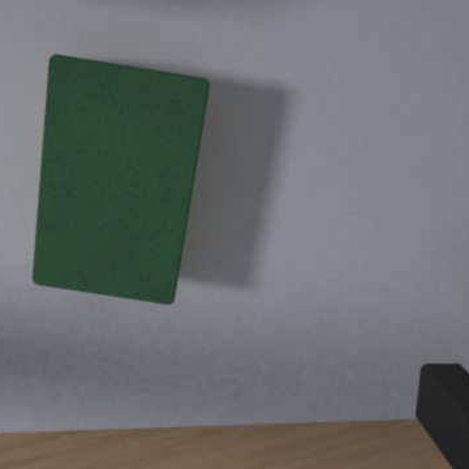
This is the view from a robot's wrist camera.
Query: How far are the fingers' ends from the sponge @ (116, 177), in mm? Number only.
Result: 147
Query: How far away is pixel (448, 134) from the hand's fingertips, in mm? Number only.
Result: 232
Query: Figure out the distance from the fingertips to pixel (413, 12). Answer in mm. Number only.
Result: 233
